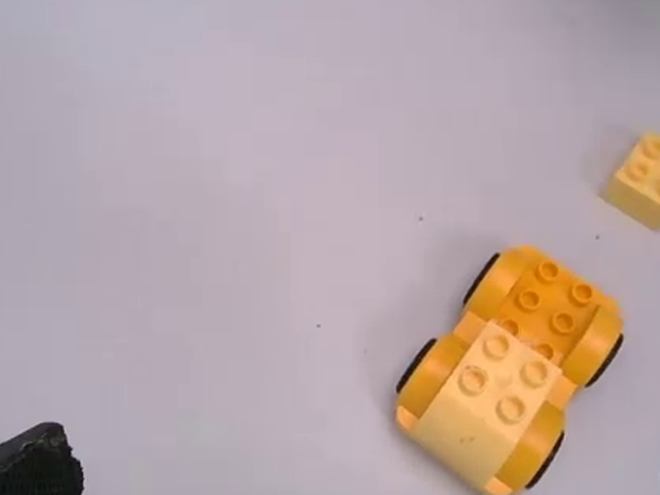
Question: Guess how far the point at (396, 216) is from the lens. In millimeters, please. Reply in plain English.
Answer: Roughly 291 millimeters.

Question: From the camera, how far is the white table @ (165, 249) in millimeters? Reply in plain English.
Answer: Roughly 286 millimeters.

Question: Work out how far the loose yellow four-stud block @ (648, 186) is from the camera's viewpoint. In millimeters, please. Reply in plain English.
Answer: Its depth is about 273 millimeters.

Question: How far off is the point at (506, 0) from whoever took this picture in millimeters? Reply in plain English.
Answer: Roughly 354 millimeters.

Question: Find the distance between the point at (381, 414) and the camera. In millimeters, please. Reply in plain English.
Answer: Close to 250 millimeters.

Question: Could you estimate how far the point at (641, 476) is from the camera in millimeters? Reply in plain English.
Answer: It's 236 millimeters away.

